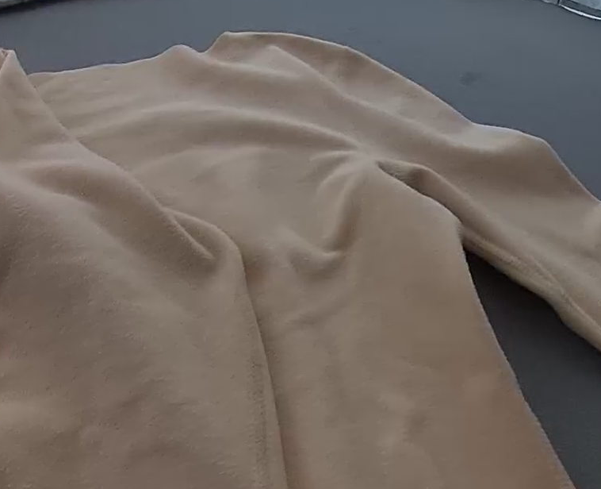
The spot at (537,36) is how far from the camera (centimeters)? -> About 49.7 centimeters.
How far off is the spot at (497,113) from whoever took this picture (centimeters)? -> About 37.9 centimeters.
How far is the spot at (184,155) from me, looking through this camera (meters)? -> About 0.295 meters.
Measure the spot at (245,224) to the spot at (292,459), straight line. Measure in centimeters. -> About 11.0 centimeters.
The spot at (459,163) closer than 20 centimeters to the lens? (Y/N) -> N.
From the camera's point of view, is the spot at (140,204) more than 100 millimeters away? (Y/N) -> Y.
